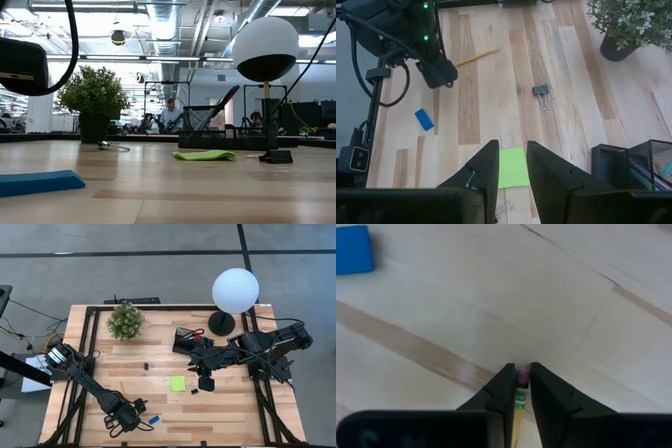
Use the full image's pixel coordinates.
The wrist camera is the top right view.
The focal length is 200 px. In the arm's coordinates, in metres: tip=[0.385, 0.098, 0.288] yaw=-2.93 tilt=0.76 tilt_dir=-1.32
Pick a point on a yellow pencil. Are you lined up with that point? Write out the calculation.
Yellow pencil: pixel (478, 56)
Where the gripper would land if it went straight down: (505, 183)
Offset right in the image ≈ -0.063 m
Offset up in the image ≈ 0.303 m
Image right, in the arm's axes = (cos(yaw), sin(yaw)) = (cos(-2.93), sin(-2.93)) = (-0.978, -0.210)
Image up, in the arm's axes = (-sin(yaw), cos(yaw)) = (0.210, -0.978)
Move = offset right × image right + offset up × image up = -0.063 × (-0.978, -0.210) + 0.303 × (0.210, -0.978) = (0.125, -0.283) m
New position = tip + move = (0.385, 0.098) + (0.125, -0.283) = (0.510, -0.185) m
Length of the move = √(0.125² + (-0.283)²) = 0.309 m
Lined up (within 0.02 m)? 0.309 ≥ 0.02, so no
